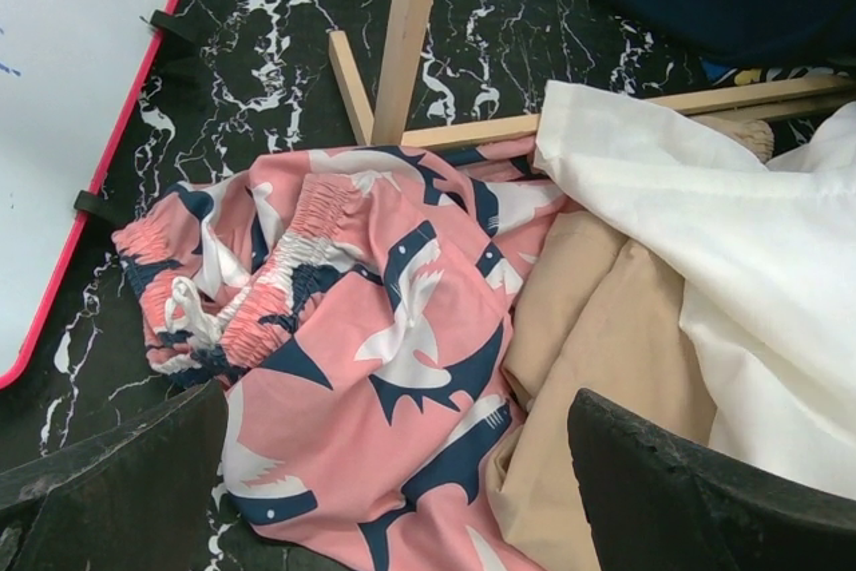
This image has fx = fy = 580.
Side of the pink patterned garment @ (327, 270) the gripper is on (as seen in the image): right
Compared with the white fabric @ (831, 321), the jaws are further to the left in the image.
